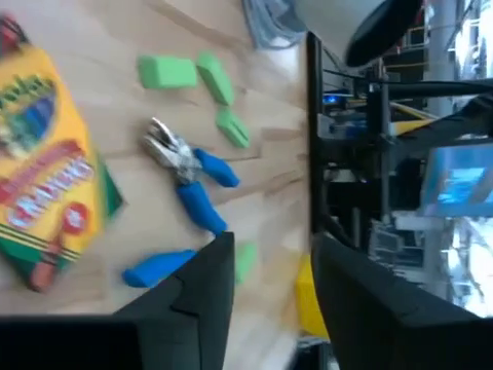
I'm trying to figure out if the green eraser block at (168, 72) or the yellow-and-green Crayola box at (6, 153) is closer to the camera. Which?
the yellow-and-green Crayola box

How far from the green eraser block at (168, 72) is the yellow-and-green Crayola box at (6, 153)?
13.5 cm

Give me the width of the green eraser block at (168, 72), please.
2.3 cm

